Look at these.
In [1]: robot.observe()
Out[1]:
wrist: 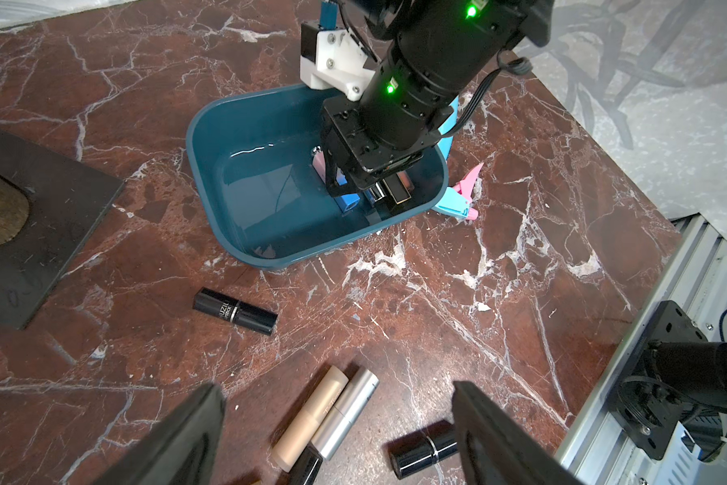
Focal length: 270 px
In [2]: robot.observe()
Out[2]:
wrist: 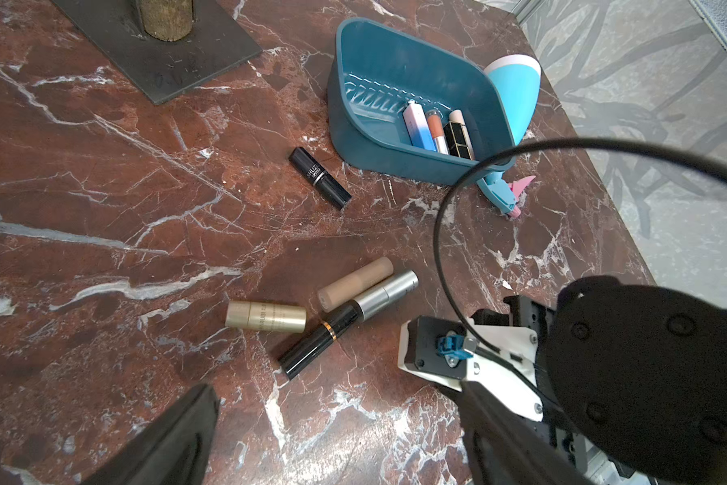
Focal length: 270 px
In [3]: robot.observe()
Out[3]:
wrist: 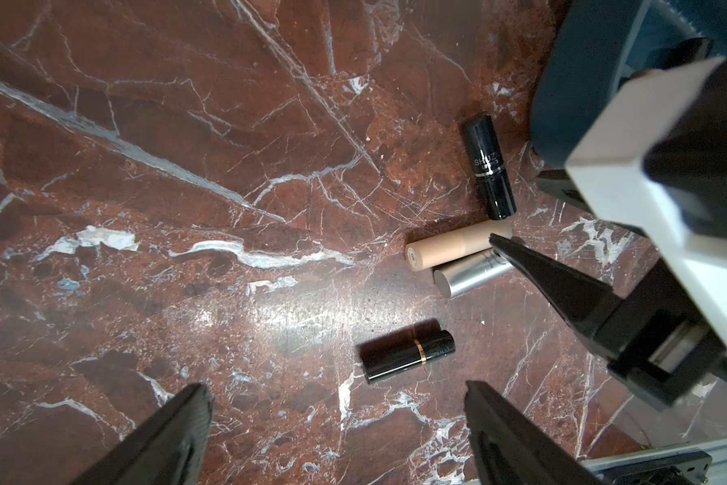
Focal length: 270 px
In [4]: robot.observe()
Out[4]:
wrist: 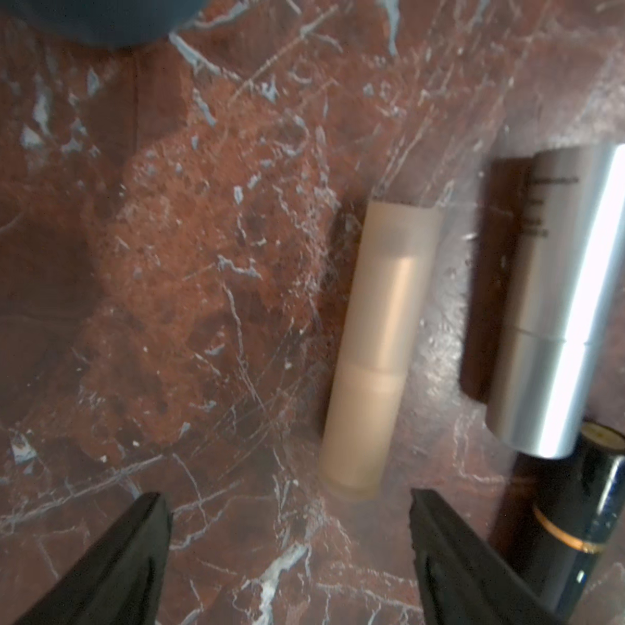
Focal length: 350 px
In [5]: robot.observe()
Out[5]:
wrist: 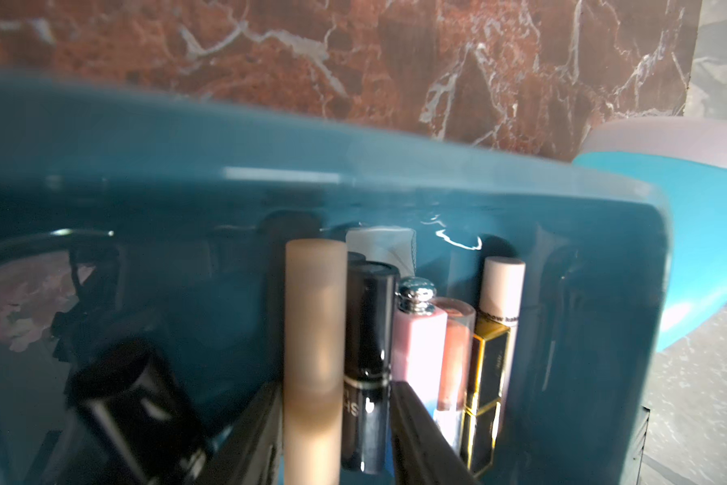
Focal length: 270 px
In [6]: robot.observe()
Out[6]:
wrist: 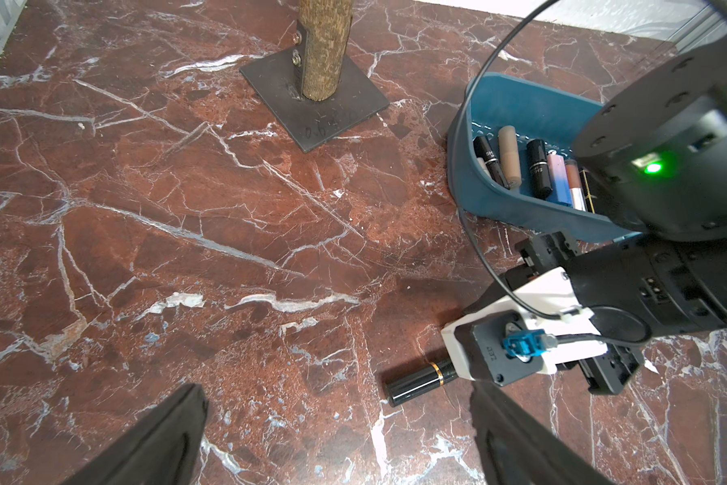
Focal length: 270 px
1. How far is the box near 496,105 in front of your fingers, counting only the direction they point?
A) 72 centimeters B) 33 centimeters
B
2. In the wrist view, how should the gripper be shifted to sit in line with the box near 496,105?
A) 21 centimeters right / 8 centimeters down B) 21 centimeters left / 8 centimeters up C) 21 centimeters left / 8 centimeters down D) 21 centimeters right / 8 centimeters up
D
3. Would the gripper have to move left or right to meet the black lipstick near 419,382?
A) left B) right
B
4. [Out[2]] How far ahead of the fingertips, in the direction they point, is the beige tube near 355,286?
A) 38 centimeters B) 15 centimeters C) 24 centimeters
B
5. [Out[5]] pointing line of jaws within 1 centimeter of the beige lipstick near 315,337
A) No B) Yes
A
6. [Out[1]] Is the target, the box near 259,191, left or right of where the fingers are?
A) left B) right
A
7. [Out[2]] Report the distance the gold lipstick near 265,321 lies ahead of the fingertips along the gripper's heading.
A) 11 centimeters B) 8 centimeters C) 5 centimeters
A
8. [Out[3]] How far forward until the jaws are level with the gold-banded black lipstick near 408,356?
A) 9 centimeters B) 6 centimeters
A
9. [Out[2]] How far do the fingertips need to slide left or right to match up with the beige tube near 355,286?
2 centimeters right.
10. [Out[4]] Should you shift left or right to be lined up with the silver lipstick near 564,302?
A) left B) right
B
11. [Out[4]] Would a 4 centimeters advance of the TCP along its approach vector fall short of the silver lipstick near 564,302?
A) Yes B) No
B
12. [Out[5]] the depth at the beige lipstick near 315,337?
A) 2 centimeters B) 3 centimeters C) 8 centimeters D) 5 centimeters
C
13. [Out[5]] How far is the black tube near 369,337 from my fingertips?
2 centimeters.
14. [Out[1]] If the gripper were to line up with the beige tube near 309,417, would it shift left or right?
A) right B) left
B
